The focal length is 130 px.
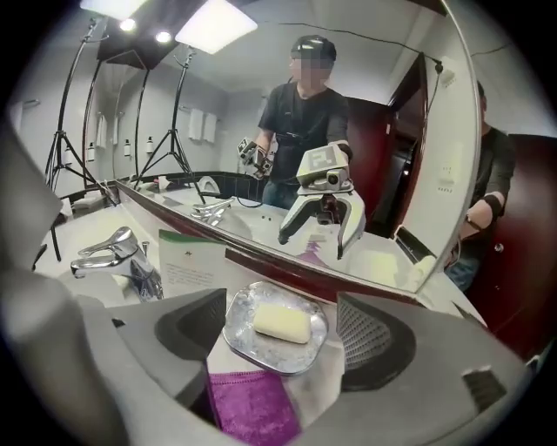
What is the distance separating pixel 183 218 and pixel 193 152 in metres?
1.73

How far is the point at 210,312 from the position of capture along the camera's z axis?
0.06 metres

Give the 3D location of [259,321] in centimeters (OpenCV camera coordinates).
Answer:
(-2.1, 9.9, 11.7)

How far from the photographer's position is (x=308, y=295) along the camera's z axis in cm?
14.2

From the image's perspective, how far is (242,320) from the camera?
11.8 centimetres

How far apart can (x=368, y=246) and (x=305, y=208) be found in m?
0.42

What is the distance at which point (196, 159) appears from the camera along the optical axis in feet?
4.69

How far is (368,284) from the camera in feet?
0.39

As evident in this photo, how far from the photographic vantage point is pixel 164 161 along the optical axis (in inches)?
41.32

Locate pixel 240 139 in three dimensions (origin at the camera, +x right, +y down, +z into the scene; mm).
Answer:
(-549, -1196, 1595)

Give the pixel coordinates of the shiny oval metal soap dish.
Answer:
(307, 354)

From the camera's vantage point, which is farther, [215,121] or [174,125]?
[215,121]

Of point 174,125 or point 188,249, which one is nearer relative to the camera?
point 188,249

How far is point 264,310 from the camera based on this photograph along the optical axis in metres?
0.13

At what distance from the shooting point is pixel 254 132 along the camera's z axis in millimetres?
1521

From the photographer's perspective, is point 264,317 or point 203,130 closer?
point 264,317

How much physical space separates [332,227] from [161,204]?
2.077 ft

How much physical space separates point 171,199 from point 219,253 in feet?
2.87
